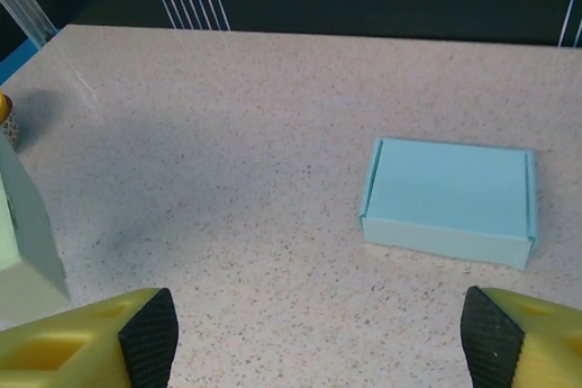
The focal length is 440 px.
Q: If you counted objects on each side of the photo's vertical midline, which side's count, left or right, would include the small light blue box at pixel (452, 200)?
A: right
Q: Which side should I shove the small light blue box at pixel (452, 200) from, right or left, so it slides out of the frame across the more distant side edge?
A: right
